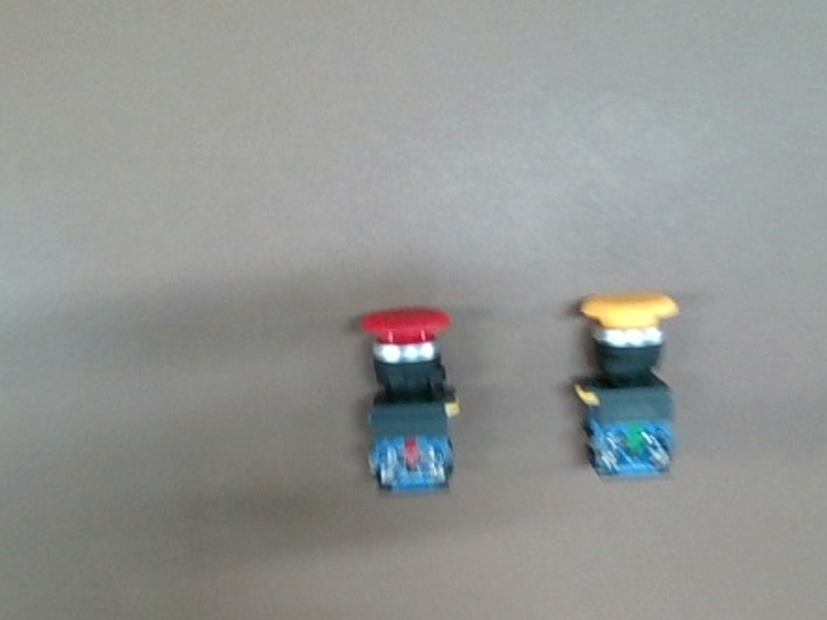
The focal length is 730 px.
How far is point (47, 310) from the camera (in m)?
0.328
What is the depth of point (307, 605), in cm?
36.1
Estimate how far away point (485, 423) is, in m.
0.342
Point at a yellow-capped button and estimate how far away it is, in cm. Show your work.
Pixel: (619, 309)
Edges: (581, 310), (677, 310)
Apparent size = 677 - 581 = 96 px
Real size ~ 3.9 cm
Distance = focal length * real size / apparent size = 730 * 3.9 / 96 = 29.7 cm
